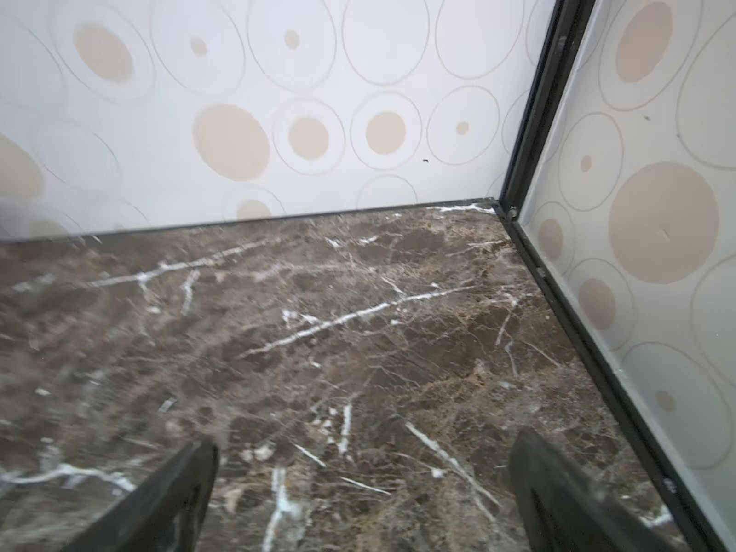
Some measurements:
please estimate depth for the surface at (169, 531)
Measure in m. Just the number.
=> 0.076
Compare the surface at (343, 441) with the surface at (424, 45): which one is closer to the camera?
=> surface at (343, 441)
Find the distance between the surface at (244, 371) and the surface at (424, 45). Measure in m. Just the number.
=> 0.418
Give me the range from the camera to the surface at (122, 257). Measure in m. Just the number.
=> 0.437
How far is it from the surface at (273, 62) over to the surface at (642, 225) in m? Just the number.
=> 0.449
